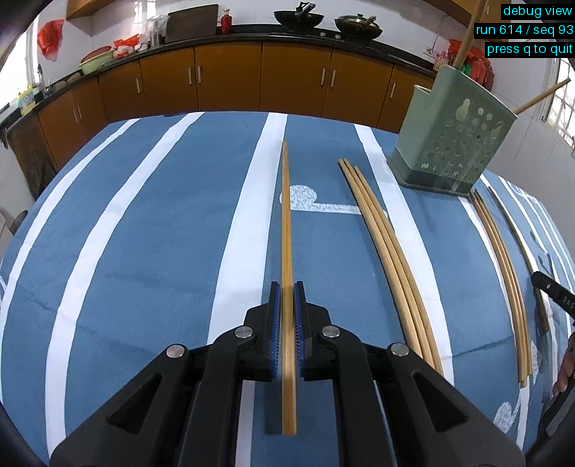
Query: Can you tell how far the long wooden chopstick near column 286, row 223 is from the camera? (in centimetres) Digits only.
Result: 16.1
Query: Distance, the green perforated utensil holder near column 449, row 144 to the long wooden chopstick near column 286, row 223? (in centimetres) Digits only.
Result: 19.2
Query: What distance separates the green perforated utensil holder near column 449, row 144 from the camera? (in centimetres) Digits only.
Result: 17.2
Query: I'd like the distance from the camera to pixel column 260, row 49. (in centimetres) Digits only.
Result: 89.1
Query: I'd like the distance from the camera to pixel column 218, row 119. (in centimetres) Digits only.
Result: 28.1
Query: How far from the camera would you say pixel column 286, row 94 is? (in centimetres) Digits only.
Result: 111.9
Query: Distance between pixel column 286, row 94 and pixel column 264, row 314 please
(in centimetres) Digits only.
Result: 133.2
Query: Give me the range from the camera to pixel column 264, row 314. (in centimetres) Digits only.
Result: 9.2
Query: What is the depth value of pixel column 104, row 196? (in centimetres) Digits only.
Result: 17.1
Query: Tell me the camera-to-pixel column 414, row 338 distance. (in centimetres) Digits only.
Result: 11.2
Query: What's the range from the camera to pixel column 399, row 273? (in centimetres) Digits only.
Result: 14.3
